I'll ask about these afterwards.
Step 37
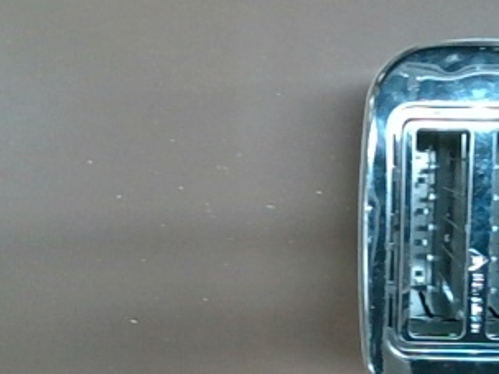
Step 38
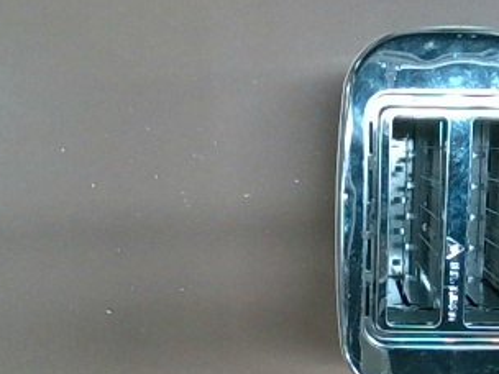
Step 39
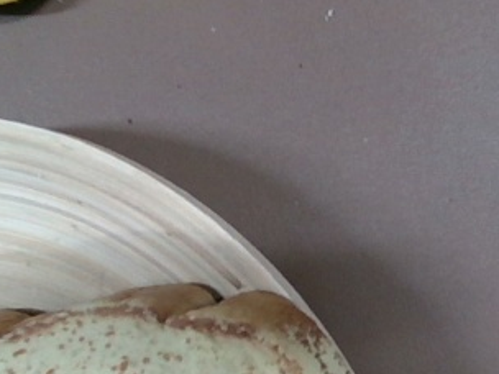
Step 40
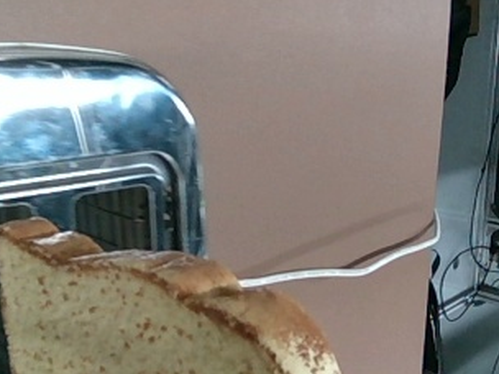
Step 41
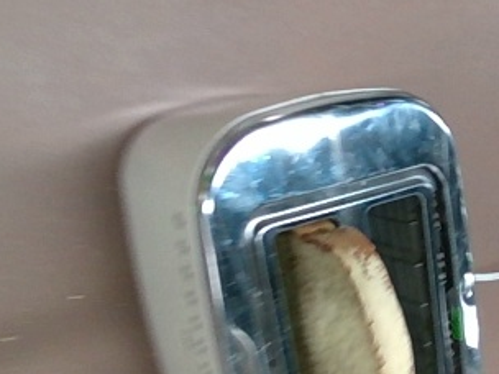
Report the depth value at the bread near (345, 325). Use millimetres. Roughly 285 mm
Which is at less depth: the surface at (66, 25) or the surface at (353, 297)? The surface at (353, 297)
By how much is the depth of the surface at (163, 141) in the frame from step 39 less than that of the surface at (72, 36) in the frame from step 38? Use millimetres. 394 mm
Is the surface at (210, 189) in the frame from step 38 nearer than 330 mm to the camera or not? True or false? False
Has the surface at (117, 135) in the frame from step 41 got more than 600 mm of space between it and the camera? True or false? False
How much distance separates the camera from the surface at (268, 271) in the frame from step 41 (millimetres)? Roughly 293 mm
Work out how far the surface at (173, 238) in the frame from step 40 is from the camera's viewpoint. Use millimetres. Roughly 302 mm
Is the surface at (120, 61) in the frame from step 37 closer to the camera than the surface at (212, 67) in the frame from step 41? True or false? False
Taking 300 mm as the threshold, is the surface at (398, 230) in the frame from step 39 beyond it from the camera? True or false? False
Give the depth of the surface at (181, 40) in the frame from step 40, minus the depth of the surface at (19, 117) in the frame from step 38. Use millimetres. -126 mm
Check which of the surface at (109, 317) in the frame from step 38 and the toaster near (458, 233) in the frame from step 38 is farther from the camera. The surface at (109, 317) in the frame from step 38
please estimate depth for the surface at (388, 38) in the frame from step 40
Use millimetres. Roughly 667 mm
